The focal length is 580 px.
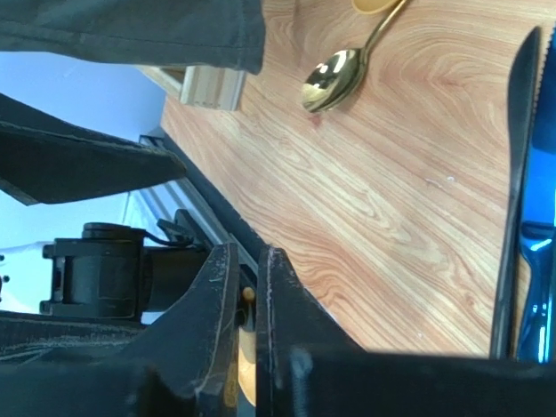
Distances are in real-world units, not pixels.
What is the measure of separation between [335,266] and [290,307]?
298mm

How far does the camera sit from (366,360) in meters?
0.035

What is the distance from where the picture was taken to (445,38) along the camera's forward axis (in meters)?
0.323

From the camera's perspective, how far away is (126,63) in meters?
0.388

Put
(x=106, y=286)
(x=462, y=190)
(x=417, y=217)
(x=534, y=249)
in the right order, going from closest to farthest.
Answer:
(x=534, y=249)
(x=462, y=190)
(x=417, y=217)
(x=106, y=286)

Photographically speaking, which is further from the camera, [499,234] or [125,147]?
[499,234]

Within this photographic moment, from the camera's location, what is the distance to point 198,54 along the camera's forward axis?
1.322 feet

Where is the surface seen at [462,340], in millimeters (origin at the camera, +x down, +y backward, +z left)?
(67, -301, -94)

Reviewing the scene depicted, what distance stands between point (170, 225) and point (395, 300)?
13.70 inches

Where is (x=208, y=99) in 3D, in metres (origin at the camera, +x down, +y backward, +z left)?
(-0.103, -0.533, 0.066)

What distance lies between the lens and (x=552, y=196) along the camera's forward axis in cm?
25.8

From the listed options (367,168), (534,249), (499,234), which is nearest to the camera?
(534,249)

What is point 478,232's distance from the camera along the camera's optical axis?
296mm

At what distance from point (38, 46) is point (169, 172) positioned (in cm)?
19.7

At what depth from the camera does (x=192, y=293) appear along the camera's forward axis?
11.1 centimetres

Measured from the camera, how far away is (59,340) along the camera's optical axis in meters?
0.167

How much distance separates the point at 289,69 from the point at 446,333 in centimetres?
25.3

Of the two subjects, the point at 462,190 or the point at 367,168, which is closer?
the point at 462,190

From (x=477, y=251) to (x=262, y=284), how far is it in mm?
209

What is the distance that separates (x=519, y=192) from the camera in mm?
273

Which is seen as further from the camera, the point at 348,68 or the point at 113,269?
the point at 113,269

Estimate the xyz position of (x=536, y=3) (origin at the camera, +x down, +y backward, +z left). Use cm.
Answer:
(-9.7, -27.4, -12.2)

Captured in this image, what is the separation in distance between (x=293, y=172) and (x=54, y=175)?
0.260 meters
